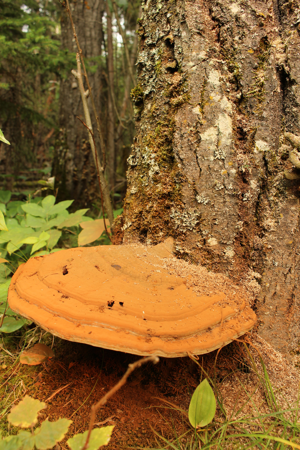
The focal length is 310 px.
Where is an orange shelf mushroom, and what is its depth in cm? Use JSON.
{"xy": [125, 301], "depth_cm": 42.1}
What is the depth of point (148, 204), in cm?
61.9
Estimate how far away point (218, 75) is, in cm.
53.5
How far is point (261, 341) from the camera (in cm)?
53.5
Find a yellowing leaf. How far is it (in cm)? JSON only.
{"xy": [25, 412], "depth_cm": 35.1}
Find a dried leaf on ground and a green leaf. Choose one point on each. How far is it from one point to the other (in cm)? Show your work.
Dried leaf on ground: pixel (36, 354), depth: about 55.3 cm
Green leaf: pixel (202, 405), depth: about 43.2 cm
Offset across the image: about 28.1 cm
Depth offset = 55.3 - 43.2 = 12.1 cm
Total distance = sqrt(offset across the image^2 + depth offset^2) = sqrt(28.1^2 + 12.1^2) = 30.6 cm
